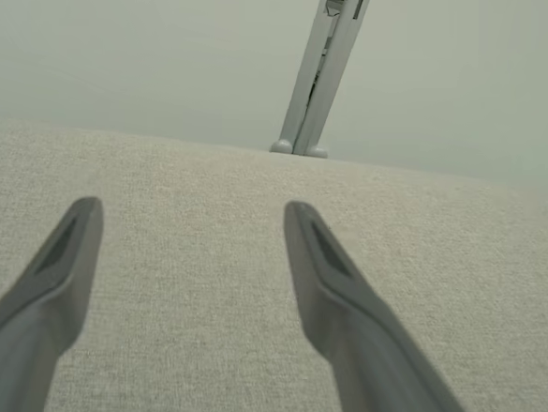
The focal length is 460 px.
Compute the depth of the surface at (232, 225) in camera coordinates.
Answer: The surface at (232, 225) sits about 335 mm away.
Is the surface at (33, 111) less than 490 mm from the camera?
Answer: No.
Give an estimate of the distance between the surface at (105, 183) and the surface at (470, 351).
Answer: About 266 mm, straight-line.
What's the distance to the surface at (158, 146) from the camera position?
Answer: Around 430 mm.
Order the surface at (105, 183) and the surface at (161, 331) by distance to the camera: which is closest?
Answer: Looks like the surface at (161, 331).
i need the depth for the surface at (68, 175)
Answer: Roughly 333 mm from the viewpoint.
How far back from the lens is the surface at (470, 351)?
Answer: Around 298 mm.
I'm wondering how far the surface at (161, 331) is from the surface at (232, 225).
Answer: Best guess: 114 mm.
